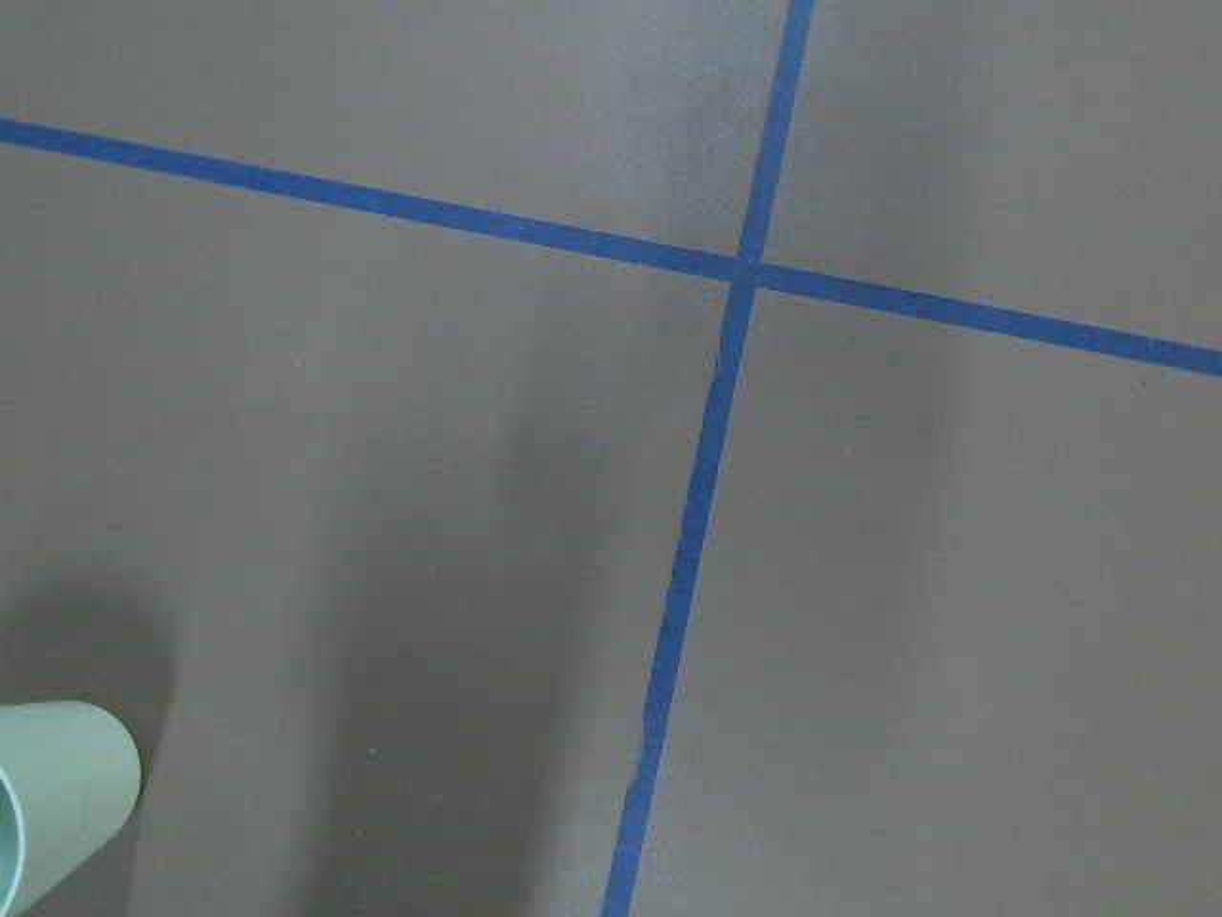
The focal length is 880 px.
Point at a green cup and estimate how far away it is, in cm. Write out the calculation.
Location: (69, 763)
Edge pixels: (70, 702), (70, 872)
Size in pixels = 872 - 702 = 170 px
Actual size: about 6.0 cm
Depth = focal length * actual size / size in pixels = 880 * 6.0 / 170 = 31.1 cm
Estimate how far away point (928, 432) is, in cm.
35.0
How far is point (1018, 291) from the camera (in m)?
0.354
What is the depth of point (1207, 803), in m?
0.335
